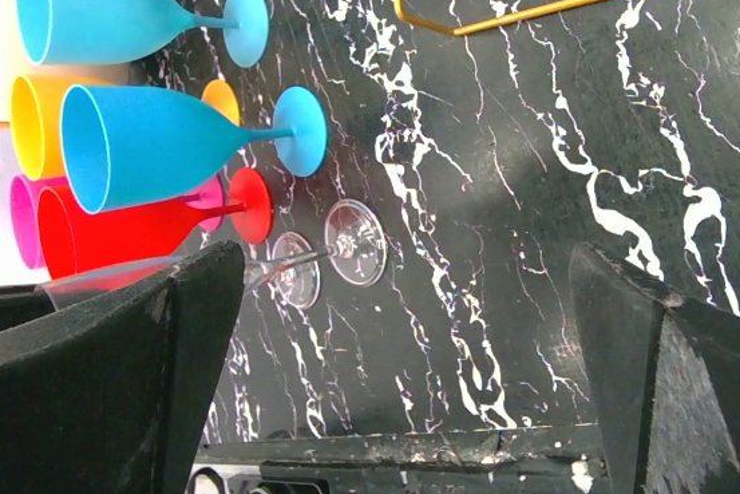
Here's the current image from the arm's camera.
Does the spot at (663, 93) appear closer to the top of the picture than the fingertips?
Yes.
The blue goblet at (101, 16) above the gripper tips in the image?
Yes.
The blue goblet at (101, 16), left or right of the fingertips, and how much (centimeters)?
Roughly 22.0 centimeters left for the blue goblet at (101, 16).
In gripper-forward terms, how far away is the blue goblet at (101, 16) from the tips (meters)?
Approximately 0.267 meters.
